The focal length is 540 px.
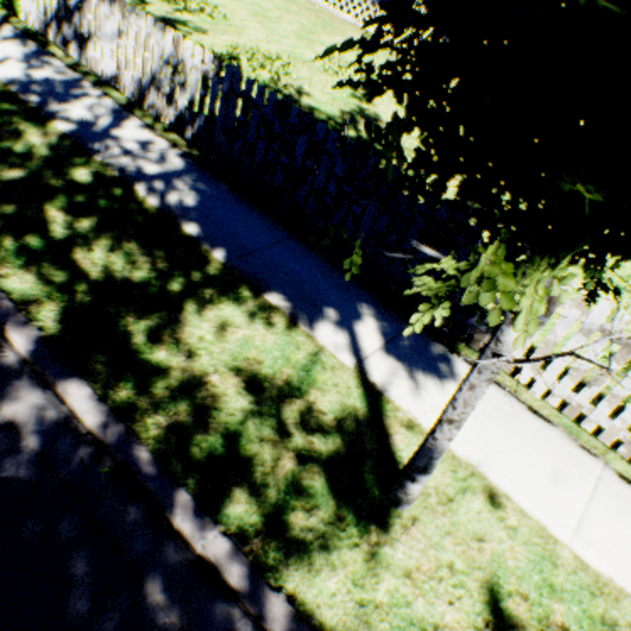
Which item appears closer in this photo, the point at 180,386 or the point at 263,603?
the point at 263,603

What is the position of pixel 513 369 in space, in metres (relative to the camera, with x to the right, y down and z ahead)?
(2.15, 0.59, 5.83)

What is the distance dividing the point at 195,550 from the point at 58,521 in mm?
864

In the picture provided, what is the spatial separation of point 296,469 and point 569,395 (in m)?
2.98

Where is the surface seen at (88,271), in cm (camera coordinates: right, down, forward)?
(-207, -40, 498)

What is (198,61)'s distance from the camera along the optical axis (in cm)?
690

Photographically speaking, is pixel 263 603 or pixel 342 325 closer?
pixel 263 603

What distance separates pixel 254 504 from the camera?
370 cm

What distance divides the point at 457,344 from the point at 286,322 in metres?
1.87

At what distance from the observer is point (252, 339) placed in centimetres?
491

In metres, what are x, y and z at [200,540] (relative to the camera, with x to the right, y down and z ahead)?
(-0.72, 1.42, 3.42)

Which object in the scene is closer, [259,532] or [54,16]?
[259,532]

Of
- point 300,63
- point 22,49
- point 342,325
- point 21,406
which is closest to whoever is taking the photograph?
point 21,406

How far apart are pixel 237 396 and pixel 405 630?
2034 millimetres

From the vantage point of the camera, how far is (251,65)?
425 inches

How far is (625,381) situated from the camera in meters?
4.90

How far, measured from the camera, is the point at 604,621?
3.77 m

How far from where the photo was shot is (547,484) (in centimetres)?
459

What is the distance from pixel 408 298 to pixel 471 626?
3576 millimetres

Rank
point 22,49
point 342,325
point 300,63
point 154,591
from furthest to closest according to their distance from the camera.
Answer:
point 300,63 > point 22,49 > point 342,325 > point 154,591

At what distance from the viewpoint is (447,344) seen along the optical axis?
18.6ft

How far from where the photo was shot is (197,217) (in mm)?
6148

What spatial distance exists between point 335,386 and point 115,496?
1978mm
